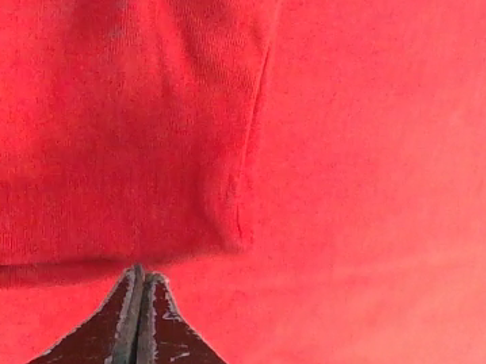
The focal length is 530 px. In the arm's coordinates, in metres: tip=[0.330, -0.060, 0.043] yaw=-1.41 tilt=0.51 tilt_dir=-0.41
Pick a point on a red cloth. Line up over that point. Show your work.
Red cloth: pixel (423, 257)
Where the gripper would land: (123, 232)
Gap right in the picture ≈ 0.127 m
Gap up in the picture ≈ -0.030 m
Picture right, in the arm's axes = (cos(yaw), sin(yaw)) = (cos(-1.41), sin(-1.41)) = (0.160, -0.987)
Picture up, in the arm's axes = (-sin(yaw), cos(yaw)) = (0.987, 0.160)
Move = gap right × picture right + gap up × picture up = 0.127 × (0.160, -0.987) + (-0.030) × (0.987, 0.160) = (-0.009, -0.130) m
New position = tip + move = (0.330, -0.060) + (-0.009, -0.130) = (0.321, -0.190) m
Length of the move = √((-0.009)² + (-0.130)²) = 0.130 m
Lined up before the move (within 0.02 m)? 0.130 ≥ 0.02, so no
